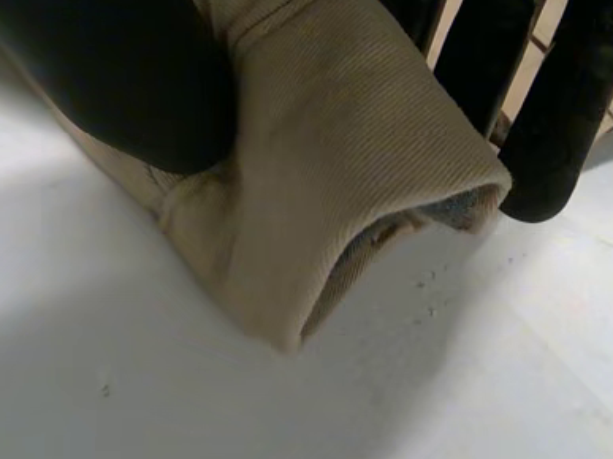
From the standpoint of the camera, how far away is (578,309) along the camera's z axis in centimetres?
17.7

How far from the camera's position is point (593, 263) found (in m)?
0.196

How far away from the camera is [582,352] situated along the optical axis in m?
0.166

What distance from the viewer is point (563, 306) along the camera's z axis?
0.574 ft

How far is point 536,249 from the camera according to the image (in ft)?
0.612

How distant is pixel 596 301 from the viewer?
0.599 feet

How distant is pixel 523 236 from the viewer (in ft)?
0.614
